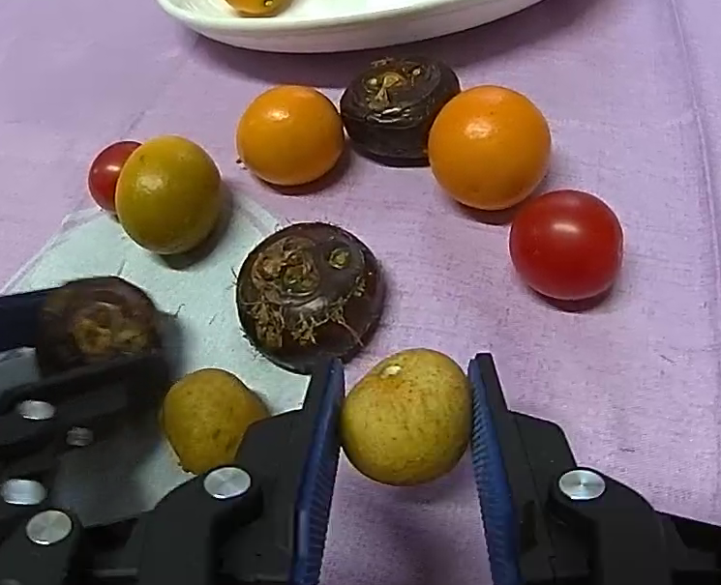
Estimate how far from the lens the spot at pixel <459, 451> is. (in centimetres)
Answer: 10.7 cm
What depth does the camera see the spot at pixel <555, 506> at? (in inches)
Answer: 2.9 in
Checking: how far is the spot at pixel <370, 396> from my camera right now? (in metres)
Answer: 0.108 m
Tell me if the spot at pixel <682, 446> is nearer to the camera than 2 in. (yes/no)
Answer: no
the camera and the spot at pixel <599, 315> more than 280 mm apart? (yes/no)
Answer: no
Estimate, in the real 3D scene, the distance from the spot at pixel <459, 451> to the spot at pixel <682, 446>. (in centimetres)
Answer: 6.3 cm
